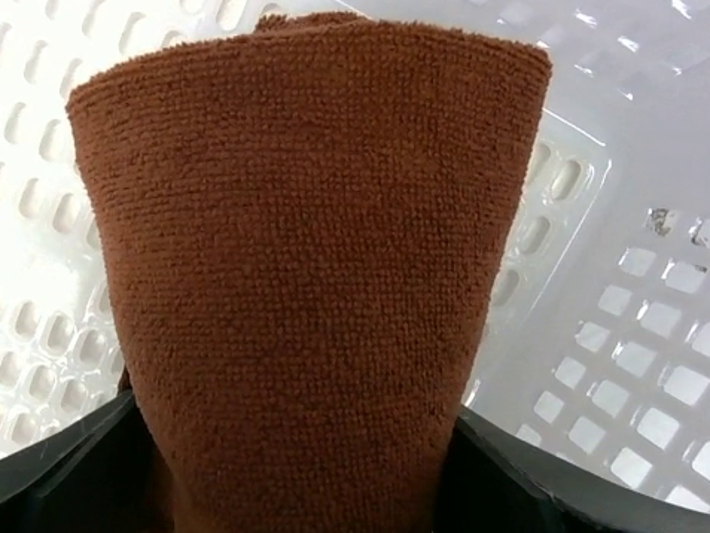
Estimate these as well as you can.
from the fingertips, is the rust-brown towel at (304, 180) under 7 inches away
yes
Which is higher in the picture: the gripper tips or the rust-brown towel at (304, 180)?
the rust-brown towel at (304, 180)
